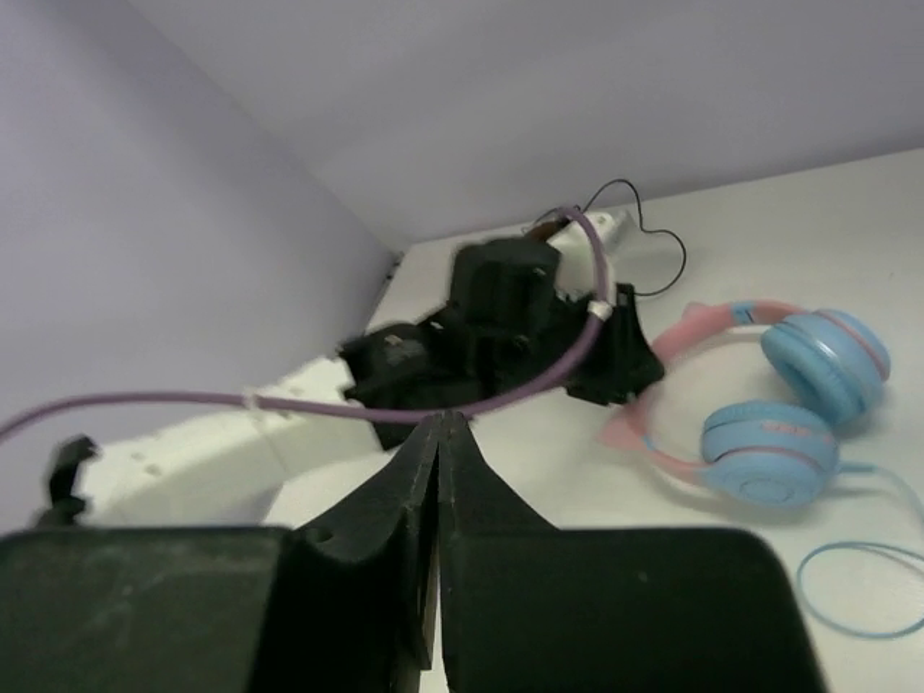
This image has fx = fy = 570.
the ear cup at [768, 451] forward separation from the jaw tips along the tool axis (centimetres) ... 11
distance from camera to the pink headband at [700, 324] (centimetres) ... 51
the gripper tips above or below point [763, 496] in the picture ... above
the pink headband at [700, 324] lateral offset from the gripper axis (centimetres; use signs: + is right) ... 22
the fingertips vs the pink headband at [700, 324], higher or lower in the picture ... lower
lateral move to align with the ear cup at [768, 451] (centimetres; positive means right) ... 21
